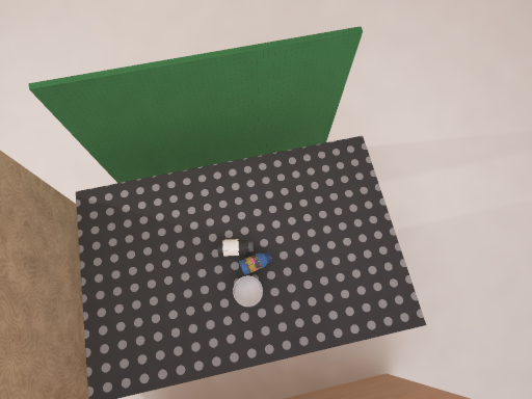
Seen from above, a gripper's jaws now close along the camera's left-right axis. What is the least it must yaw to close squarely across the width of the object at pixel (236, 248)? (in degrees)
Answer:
About 86°.
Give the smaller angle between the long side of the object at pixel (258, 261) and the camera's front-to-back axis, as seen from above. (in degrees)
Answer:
About 65°.
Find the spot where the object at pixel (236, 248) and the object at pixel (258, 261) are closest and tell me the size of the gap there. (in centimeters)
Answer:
About 1.1 cm.
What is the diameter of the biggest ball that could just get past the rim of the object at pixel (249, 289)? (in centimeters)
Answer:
About 7.9 cm.
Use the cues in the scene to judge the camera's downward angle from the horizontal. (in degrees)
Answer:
About 71°.
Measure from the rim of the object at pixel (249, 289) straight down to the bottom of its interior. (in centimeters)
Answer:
About 4.5 cm.
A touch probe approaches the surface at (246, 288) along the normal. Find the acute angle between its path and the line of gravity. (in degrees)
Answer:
About 0°.
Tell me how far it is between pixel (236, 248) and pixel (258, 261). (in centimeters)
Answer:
About 7.3 cm.
